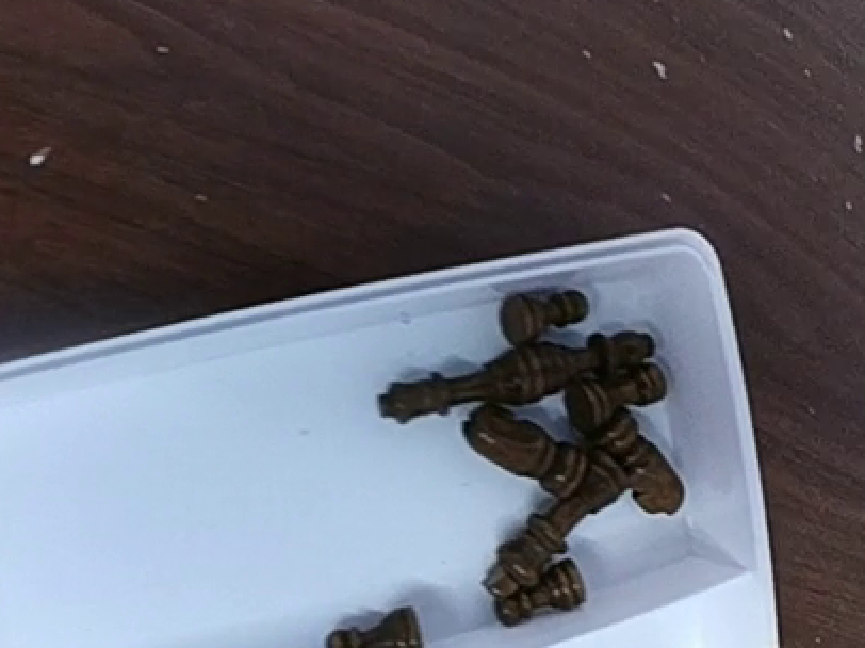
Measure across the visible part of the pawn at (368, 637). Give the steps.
Real size: about 2.8 cm
Edge pixels: (326, 641), (421, 632)
Size in the image = sqrt((421 - 326)^2 + (641 - 632)^2) = 95 px
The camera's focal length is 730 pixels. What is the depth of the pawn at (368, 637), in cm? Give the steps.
Distance from the camera = focal length * real size / size in the image = 730 * 2.8 / 95 = 21.5 cm
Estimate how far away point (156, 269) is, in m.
0.21
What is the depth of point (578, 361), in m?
0.21
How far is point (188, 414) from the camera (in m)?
0.20
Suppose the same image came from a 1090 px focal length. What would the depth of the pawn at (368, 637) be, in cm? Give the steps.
Distance from the camera = focal length * real size / size in the image = 1090 * 2.8 / 95 = 32.1 cm
